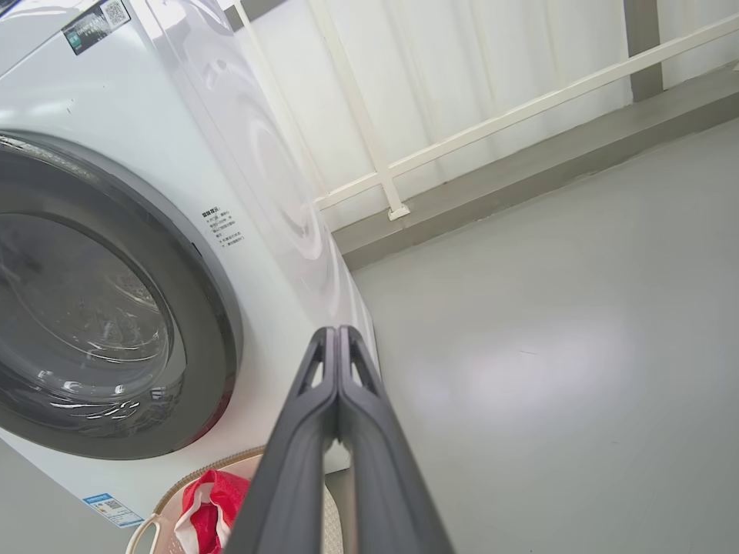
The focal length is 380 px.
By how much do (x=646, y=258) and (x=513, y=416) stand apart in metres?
0.452

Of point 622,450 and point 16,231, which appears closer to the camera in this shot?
point 16,231

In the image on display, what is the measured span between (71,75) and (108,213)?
136 mm

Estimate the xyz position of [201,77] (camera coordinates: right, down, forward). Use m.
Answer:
(-0.195, -0.232, 0.413)

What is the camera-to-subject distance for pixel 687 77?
4.135 ft

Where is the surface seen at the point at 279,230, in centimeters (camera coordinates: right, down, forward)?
(-12.0, -6.2, 48.8)

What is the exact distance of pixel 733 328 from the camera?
60.2 cm

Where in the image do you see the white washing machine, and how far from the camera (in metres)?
[156, 99], 0.341 metres

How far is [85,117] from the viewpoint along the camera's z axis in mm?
341

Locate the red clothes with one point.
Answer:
[209,501]

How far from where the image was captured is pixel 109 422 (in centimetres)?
51.3

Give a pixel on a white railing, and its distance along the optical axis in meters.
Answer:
[525,107], 1.199 meters

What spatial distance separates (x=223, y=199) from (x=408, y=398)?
0.519 m

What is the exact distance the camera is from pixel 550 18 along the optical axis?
44.39 inches

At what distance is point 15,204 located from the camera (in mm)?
356

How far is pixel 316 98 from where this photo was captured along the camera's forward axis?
115.9cm

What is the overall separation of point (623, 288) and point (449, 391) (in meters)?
0.383

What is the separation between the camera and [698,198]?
0.909 m

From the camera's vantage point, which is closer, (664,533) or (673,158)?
(664,533)

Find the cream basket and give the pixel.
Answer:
(144,534)

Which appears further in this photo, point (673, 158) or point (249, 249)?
point (673, 158)
